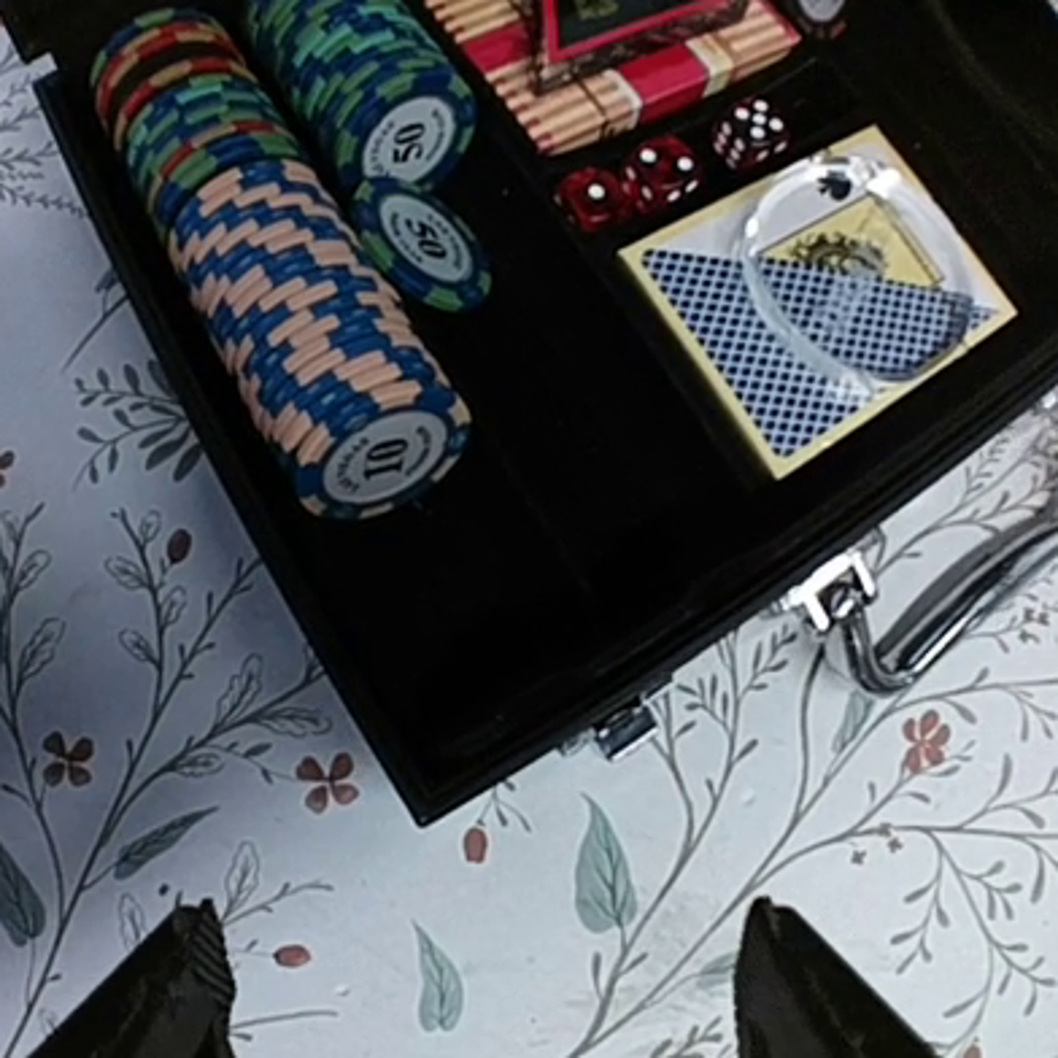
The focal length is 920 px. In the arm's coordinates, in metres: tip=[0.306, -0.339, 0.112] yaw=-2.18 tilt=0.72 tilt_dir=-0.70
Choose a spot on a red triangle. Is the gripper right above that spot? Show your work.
Red triangle: at (700, 1)
Going straight down, the gripper lands at: (446, 847)
Error right in the image ≈ 0.066 m
Error up in the image ≈ 0.214 m
Image right, in the arm's axes = (cos(yaw), sin(yaw)) = (cos(-2.18), sin(-2.18)) = (-0.572, -0.820)
Image up, in the arm's axes = (-sin(yaw), cos(yaw)) = (0.820, -0.572)
Move = error right × image right + error up × image up = 0.066 × (-0.572, -0.820) + 0.214 × (0.820, -0.572) = (0.138, -0.177) m
Goal = tip + move = (0.306, -0.339) + (0.138, -0.177) = (0.444, -0.516) m
Distance to move = √(0.138² + (-0.177)²) = 0.224 m
Lined up (within 0.02 m)? 0.224 ≥ 0.02, so no
